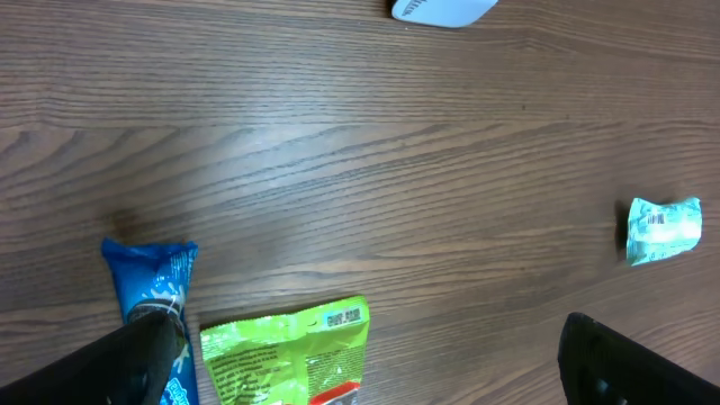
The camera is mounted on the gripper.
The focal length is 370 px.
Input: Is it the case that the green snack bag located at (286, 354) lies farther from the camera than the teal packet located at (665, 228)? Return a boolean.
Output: false
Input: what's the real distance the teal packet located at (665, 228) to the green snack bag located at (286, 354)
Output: 0.475 m
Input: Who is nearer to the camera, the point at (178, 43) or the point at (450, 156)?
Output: the point at (178, 43)
